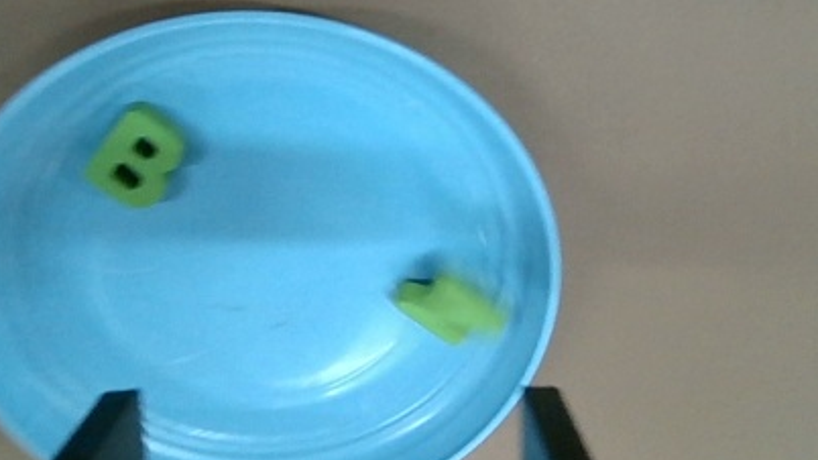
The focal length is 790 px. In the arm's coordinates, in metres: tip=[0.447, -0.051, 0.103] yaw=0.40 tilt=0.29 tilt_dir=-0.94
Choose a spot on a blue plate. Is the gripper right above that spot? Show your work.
Blue plate: pixel (348, 171)
Going straight down, the gripper lands at: (324, 183)
Offset right in the picture ≈ 0.008 m
Offset up in the picture ≈ 0.004 m
Picture right, in the arm's axes = (cos(yaw), sin(yaw)) = (cos(0.40), sin(0.40)) = (0.921, 0.389)
Picture up, in the arm's axes = (-sin(yaw), cos(yaw)) = (-0.389, 0.921)
Move = offset right × picture right + offset up × picture up = 0.008 × (0.921, 0.389) + 0.004 × (-0.389, 0.921) = (0.006, 0.007) m
New position = tip + move = (0.447, -0.051) + (0.006, 0.007) = (0.453, -0.044) m
Distance to move = √(0.006² + 0.007²) = 0.009 m
Lined up (within 0.02 m)? 0.009 < 0.02, so yes
